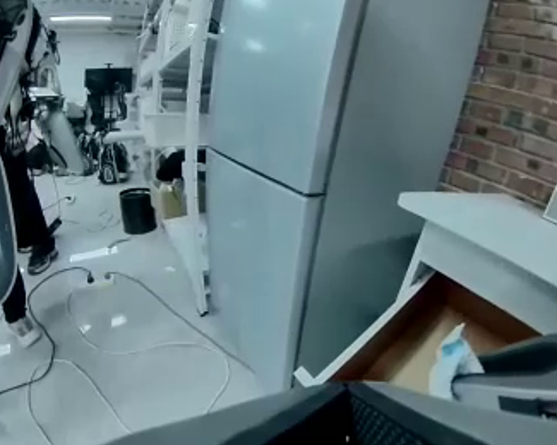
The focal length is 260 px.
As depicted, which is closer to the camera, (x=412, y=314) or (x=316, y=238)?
(x=412, y=314)

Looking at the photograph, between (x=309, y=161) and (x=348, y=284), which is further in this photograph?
(x=348, y=284)

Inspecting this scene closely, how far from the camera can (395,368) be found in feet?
1.124

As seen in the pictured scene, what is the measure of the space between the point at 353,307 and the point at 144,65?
250.3 cm

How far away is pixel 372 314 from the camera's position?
2.629 feet

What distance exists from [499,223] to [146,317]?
119.1cm

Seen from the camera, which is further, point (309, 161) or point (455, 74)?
point (455, 74)

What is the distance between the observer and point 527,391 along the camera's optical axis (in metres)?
0.091

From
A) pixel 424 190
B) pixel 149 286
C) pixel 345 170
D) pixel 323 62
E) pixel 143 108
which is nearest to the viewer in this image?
pixel 323 62

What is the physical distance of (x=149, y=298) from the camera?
1.115 meters

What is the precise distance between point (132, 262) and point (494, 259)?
5.065 ft

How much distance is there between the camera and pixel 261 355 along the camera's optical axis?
70.8 cm

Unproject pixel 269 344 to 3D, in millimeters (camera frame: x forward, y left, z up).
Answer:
(647, 32, -323)

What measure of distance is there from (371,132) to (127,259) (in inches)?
55.83

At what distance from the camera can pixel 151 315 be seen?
40.11 inches

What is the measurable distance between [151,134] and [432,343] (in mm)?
1272

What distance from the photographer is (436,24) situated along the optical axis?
413 mm

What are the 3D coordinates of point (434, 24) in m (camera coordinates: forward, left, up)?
(0.412, -0.297, 0.432)

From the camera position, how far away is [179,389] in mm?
726

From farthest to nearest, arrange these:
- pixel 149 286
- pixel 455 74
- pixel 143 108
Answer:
pixel 143 108
pixel 149 286
pixel 455 74

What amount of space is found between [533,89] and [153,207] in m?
1.965

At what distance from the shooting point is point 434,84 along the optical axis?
1.620ft

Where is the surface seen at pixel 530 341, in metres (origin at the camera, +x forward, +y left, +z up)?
(0.133, -0.202, -0.096)
